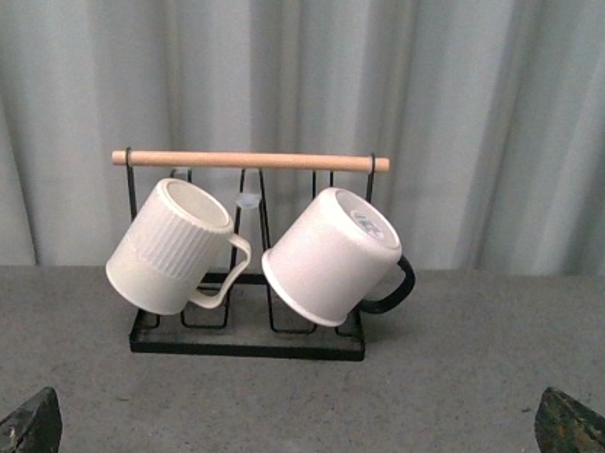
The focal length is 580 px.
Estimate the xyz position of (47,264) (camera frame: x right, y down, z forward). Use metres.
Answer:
(-0.318, 0.047, 0.692)

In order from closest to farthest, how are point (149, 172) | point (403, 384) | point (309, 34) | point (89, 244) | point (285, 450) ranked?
point (285, 450), point (403, 384), point (149, 172), point (309, 34), point (89, 244)

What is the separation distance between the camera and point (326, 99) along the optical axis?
2.114 feet

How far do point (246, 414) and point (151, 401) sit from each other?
0.083 m

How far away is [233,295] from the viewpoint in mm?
632

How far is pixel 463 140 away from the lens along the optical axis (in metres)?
0.662

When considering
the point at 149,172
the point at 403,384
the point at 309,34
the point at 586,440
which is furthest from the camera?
the point at 309,34

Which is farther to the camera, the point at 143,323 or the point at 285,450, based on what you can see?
the point at 143,323

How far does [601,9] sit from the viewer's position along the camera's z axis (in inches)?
24.06

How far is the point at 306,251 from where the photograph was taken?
479 millimetres

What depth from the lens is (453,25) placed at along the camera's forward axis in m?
0.621

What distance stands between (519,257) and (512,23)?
11.17 inches

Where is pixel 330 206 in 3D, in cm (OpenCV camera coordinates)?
(2.2, -1.5, 47.5)

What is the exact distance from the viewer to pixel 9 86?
0.595 meters

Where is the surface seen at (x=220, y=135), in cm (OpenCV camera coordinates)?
(-9.0, -9.8, 63.5)

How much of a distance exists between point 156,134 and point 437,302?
0.361m

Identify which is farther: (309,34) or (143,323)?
(309,34)

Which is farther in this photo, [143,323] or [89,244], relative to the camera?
[89,244]

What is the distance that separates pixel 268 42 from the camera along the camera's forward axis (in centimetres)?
60.4

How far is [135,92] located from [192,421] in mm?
341

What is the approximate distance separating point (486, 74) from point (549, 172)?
0.146 metres

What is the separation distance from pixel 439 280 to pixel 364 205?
23.2 cm

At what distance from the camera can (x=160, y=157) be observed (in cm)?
53.1
